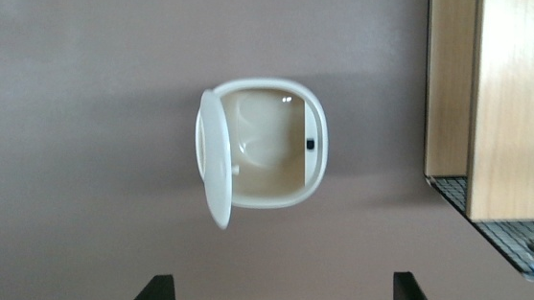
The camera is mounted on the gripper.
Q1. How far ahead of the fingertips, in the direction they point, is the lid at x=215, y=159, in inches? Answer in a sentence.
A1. The forward distance from the fingertips along the gripper's pointing direction to the lid at x=215, y=159 is 7.2 in.

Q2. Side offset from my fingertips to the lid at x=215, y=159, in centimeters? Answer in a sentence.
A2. The sideways correction needed to align the end effector with the lid at x=215, y=159 is 7.8 cm to the left.

